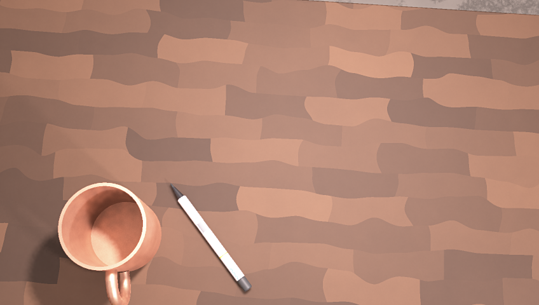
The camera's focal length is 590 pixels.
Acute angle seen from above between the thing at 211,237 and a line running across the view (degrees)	53
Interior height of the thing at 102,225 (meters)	0.09
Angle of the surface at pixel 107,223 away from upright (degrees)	90
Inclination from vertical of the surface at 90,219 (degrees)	1
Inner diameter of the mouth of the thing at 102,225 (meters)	0.07
